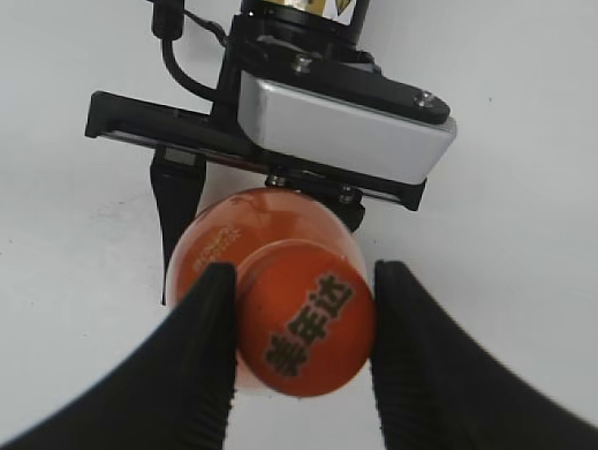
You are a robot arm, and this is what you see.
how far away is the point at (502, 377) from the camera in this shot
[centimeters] 7.8 cm
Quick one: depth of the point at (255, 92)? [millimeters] 218 mm
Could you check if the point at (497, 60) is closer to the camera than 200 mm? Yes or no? no
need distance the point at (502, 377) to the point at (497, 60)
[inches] 15.7 in
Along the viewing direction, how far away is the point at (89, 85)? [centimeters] 36.7 cm
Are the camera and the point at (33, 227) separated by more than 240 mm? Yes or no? yes
